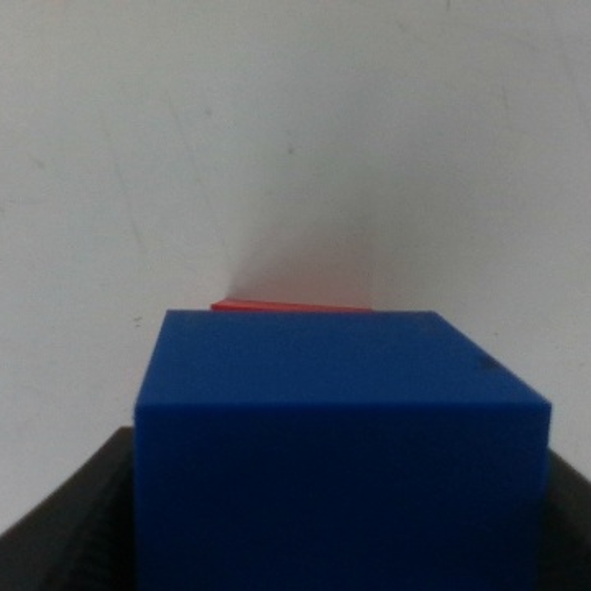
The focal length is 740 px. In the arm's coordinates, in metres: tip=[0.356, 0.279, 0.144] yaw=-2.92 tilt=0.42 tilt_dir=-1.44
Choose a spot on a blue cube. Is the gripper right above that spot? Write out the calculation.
Blue cube: pixel (343, 435)
Where the gripper would land: (310, 499)
Offset right in the image ≈ 0.003 m
Offset up in the image ≈ 0.012 m
Image right, in the arm's axes = (cos(yaw), sin(yaw)) = (cos(-2.92), sin(-2.92)) = (-0.976, -0.220)
Image up, in the arm's axes = (-sin(yaw), cos(yaw)) = (0.220, -0.976)
Move = offset right × image right + offset up × image up = 0.003 × (-0.976, -0.220) + 0.012 × (0.220, -0.976) = (0.000, -0.012) m
Goal = tip + move = (0.356, 0.279) + (0.000, -0.012) = (0.356, 0.267) m
Length of the move = √(0.000² + (-0.012)²) = 0.012 m
Lined up (within 0.02 m)? 0.012 < 0.02, so yes
